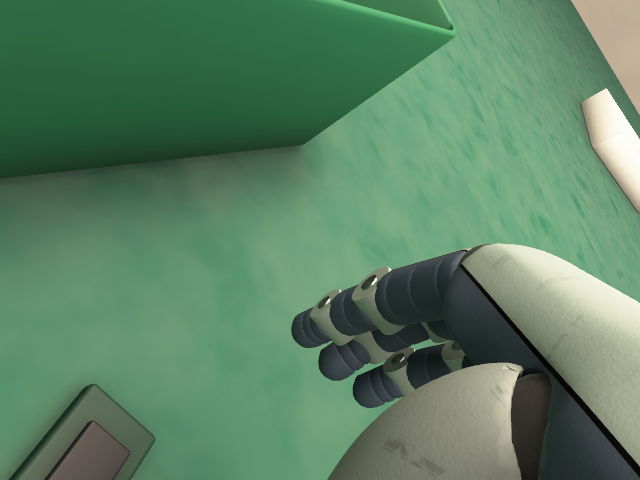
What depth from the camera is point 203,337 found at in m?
0.256

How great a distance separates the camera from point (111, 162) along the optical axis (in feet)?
0.815

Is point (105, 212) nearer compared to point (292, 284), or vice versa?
point (105, 212)

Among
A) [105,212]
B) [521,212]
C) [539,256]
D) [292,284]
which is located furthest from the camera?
[521,212]

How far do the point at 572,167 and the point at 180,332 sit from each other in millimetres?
873

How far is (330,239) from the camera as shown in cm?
35.9

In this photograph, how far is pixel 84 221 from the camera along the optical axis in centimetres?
23.6

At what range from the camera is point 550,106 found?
103.7 centimetres

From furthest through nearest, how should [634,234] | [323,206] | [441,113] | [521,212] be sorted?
[634,234]
[521,212]
[441,113]
[323,206]

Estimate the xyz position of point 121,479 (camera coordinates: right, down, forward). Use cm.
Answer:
(-6.7, 8.1, 19.5)

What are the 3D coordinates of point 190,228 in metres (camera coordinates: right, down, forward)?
(-0.062, -0.005, 0.277)

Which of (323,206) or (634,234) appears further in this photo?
(634,234)

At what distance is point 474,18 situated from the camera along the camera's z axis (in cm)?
88.7

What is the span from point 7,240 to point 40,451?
76 millimetres

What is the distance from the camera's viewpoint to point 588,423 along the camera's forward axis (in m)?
0.065

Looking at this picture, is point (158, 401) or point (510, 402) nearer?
point (510, 402)

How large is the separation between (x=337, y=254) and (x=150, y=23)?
21.5 centimetres

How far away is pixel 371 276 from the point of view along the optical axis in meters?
0.156

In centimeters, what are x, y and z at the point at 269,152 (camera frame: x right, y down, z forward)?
(-3.0, -5.3, 35.0)

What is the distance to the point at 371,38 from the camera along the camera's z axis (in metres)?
0.254

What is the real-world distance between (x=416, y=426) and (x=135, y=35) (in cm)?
13.7

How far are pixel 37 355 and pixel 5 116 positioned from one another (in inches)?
3.20
